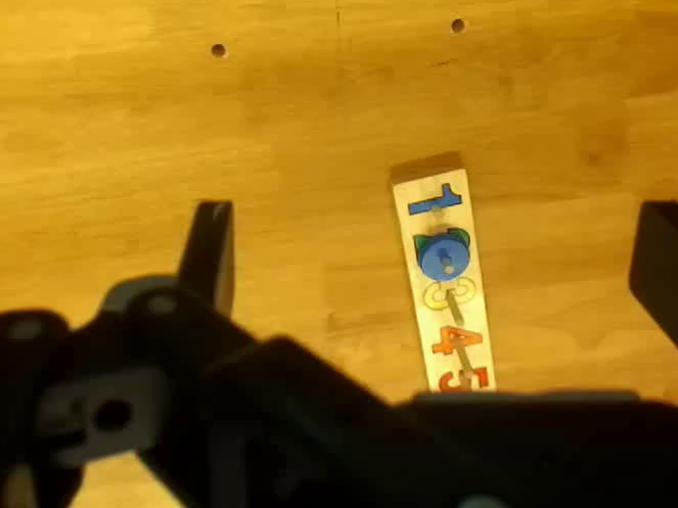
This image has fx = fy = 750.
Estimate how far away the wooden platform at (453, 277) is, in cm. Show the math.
Actual size ≈ 5.5 cm
Edge pixels: (410, 285), (481, 273)
Size in pixels = √((481 - 410)² + (285 - 273)²) = 72 px
Distance from the camera = focal length × actual size / size in pixels = 750 × 5.5 / 72 = 57.3 cm
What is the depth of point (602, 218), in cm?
56.6
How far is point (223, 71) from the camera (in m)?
0.500
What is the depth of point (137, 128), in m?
0.511
